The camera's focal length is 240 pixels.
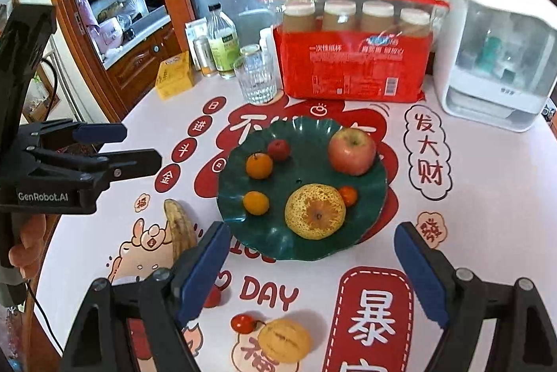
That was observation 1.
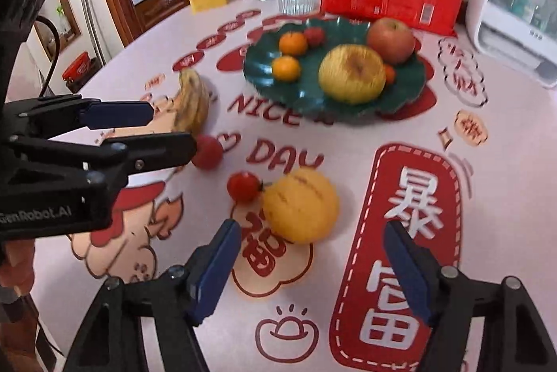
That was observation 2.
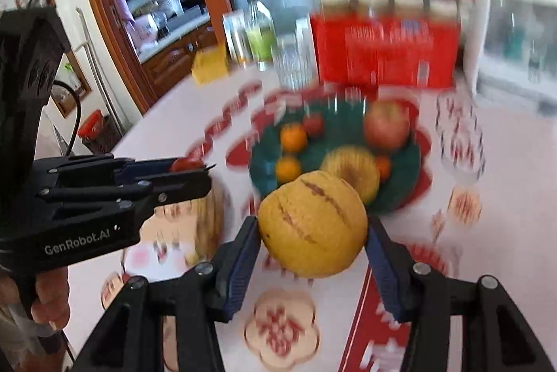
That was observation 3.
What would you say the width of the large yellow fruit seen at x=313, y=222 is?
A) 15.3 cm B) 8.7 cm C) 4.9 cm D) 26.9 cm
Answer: C
